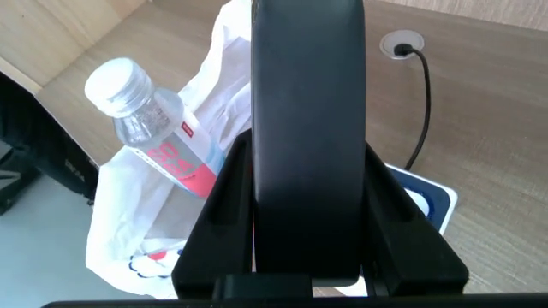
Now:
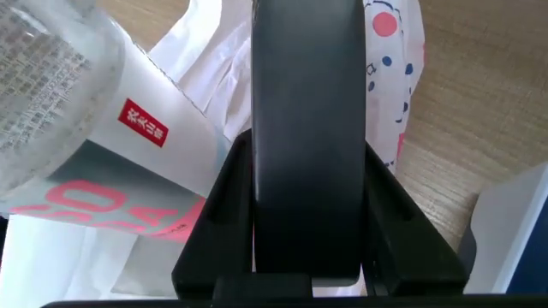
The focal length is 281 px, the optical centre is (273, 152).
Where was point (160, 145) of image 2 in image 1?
[192, 138]
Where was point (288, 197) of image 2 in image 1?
moved
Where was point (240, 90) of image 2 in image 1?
[230, 123]
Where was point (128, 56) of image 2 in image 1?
[185, 109]
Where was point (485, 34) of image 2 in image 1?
[369, 96]
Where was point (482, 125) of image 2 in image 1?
hidden
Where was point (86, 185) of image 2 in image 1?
[170, 146]
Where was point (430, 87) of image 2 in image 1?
hidden
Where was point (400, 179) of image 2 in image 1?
hidden
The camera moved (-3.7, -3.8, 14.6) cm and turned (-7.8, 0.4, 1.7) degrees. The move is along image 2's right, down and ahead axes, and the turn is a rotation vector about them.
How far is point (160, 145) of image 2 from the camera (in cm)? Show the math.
Same point in image 1: (192, 138)
Lens distortion: small
Without the rotation = (192, 138) rotated by (7.8, -0.4, -1.7) degrees = (188, 102)
Parallax in y = 102 - 145 = -43 px
Pixels from centre = 102 - 152 = -50 px
Depth = (focal length × move down - pixels from centre × move ahead) / parallax = (281 × (-3.8) - (-50) × 14.6) / (-43) = (-1067.8 - (-730)) / (-43) = -337.8 / (-43) = 7.9 cm
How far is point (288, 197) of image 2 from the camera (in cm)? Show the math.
Same point in image 1: it moved, so can't triangulate
Depth ≈ 8.1 cm
